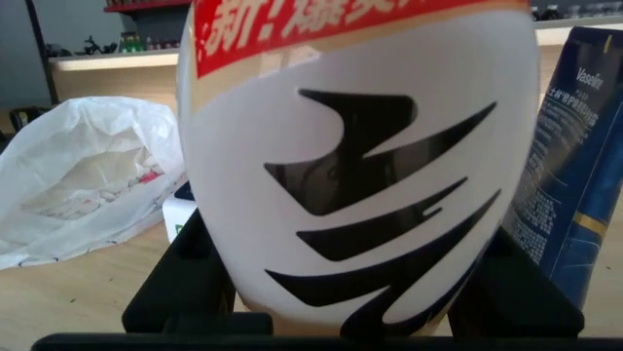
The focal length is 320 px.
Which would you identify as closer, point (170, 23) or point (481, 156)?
point (481, 156)

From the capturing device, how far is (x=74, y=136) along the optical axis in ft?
1.708

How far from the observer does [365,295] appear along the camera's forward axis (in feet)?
0.217

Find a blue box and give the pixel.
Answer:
[584,146]

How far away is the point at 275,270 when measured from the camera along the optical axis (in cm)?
6.7

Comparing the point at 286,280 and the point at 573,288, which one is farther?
the point at 573,288

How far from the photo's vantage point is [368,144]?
5.2cm

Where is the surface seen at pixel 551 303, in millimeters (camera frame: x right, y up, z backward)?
(51, -27, -66)

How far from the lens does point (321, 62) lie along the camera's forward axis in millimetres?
49

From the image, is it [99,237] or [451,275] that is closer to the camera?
[451,275]

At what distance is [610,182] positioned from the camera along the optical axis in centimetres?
15.8

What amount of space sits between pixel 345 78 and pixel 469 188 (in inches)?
1.23

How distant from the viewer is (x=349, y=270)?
63mm

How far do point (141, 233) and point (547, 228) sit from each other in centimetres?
38.8

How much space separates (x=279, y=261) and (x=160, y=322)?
27 millimetres

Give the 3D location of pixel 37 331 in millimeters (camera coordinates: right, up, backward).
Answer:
(-226, -131, -262)

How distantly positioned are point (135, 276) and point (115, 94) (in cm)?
55.2

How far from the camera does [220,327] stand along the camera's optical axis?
6.1cm
